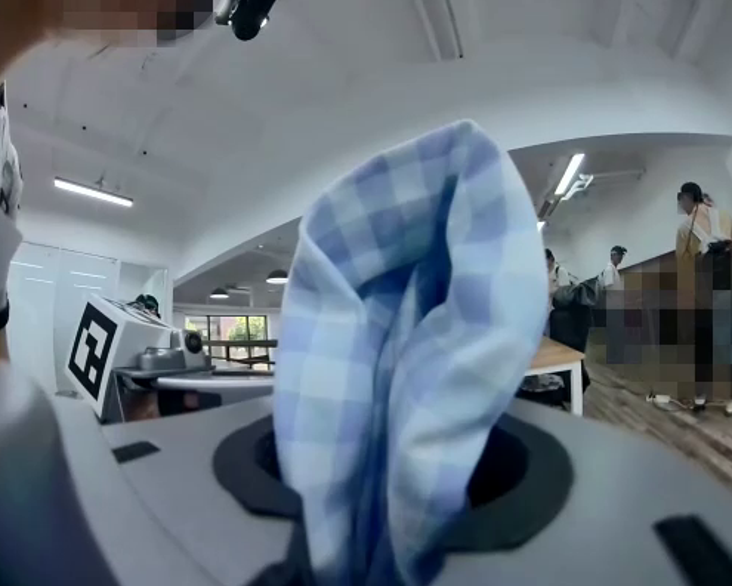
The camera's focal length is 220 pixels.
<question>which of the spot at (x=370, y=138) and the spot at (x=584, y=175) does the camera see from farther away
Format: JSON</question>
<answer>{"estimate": "spot at (x=584, y=175)"}</answer>
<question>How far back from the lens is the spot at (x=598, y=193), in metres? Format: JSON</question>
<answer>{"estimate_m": 2.43}</answer>
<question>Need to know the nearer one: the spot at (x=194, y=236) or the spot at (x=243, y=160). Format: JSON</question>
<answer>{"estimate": "spot at (x=243, y=160)"}</answer>
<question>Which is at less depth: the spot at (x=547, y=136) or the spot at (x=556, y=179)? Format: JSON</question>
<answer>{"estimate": "spot at (x=547, y=136)"}</answer>
